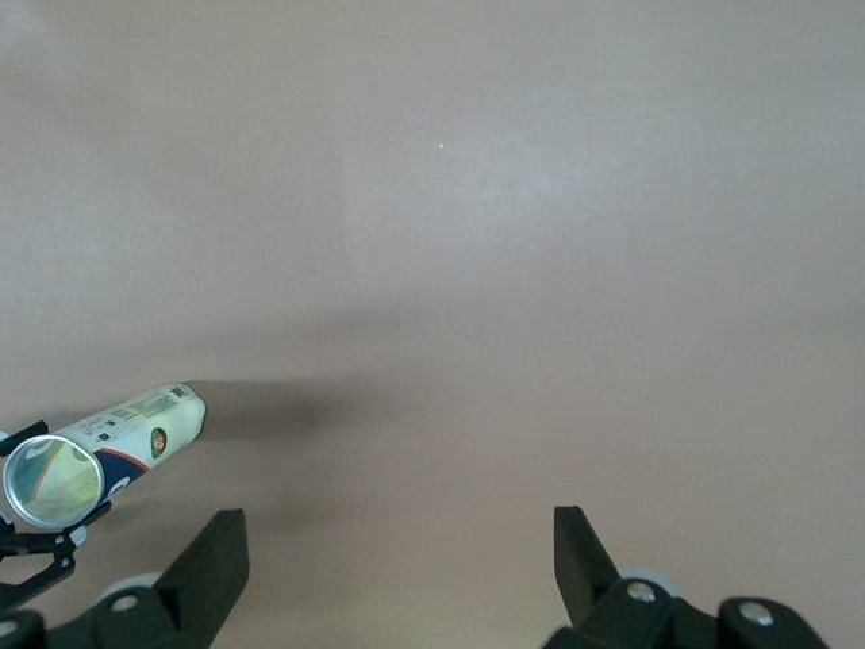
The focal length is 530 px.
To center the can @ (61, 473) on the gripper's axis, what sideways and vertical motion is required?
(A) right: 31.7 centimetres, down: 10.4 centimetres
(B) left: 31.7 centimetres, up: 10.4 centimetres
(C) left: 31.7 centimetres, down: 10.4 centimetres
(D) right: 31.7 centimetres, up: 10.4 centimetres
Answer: C
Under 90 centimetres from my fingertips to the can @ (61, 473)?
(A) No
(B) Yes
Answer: B
